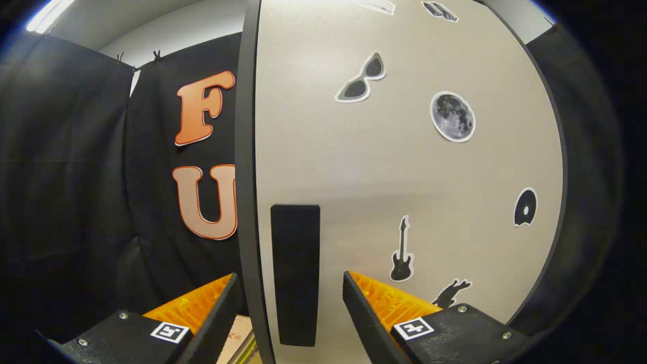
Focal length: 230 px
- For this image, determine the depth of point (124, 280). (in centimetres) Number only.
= 56.4
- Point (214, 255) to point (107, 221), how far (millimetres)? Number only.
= 492
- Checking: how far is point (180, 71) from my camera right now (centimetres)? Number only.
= 70.4
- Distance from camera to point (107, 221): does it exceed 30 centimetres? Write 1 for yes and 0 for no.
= 1
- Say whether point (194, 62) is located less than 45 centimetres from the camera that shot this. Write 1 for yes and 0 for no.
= 0
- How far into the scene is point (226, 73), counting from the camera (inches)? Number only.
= 27.1
